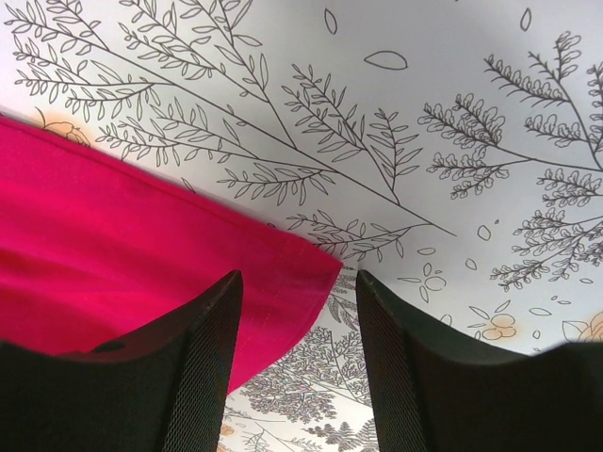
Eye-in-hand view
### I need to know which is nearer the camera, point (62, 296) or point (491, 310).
point (491, 310)

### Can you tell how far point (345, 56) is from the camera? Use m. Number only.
0.101

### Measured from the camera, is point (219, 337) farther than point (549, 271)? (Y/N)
N

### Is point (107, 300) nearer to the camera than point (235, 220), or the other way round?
point (235, 220)

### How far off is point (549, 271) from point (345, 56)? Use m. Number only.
0.108

